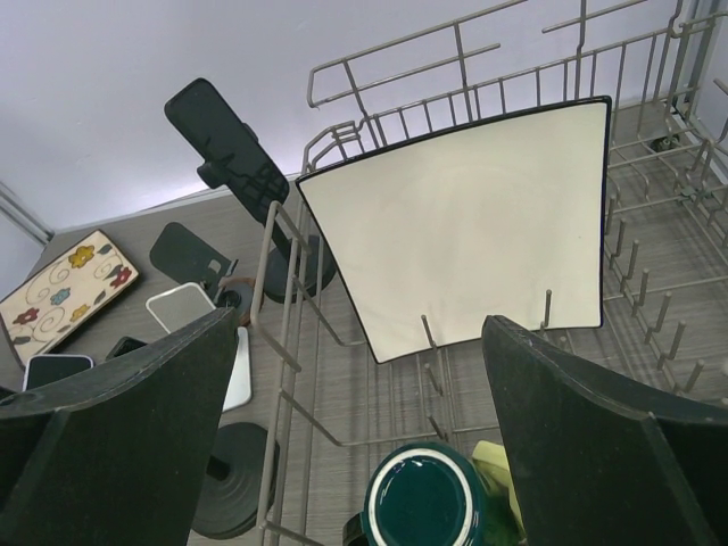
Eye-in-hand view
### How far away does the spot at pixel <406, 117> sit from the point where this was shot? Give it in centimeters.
~72 centimeters

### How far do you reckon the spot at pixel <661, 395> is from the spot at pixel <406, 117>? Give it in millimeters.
~693 millimeters

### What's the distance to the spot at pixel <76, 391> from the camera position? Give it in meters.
~0.08 meters

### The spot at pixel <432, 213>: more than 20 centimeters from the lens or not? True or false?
True

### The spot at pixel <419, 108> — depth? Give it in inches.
~28 inches

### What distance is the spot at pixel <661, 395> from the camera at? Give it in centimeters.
~8 centimeters

